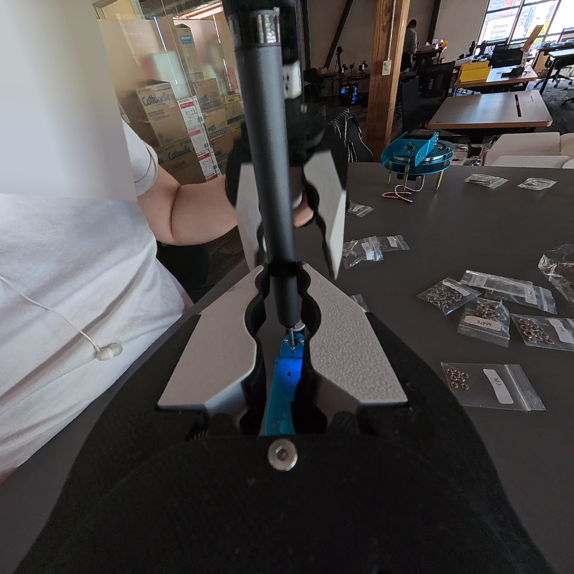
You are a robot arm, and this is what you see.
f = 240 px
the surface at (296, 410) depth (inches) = 7
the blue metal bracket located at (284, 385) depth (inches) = 7
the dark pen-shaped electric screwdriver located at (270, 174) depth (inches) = 4
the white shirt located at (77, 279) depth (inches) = 9
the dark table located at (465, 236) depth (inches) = 15
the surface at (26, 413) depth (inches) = 8
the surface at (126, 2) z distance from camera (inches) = 134
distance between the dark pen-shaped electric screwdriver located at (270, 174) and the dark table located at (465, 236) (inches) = 15
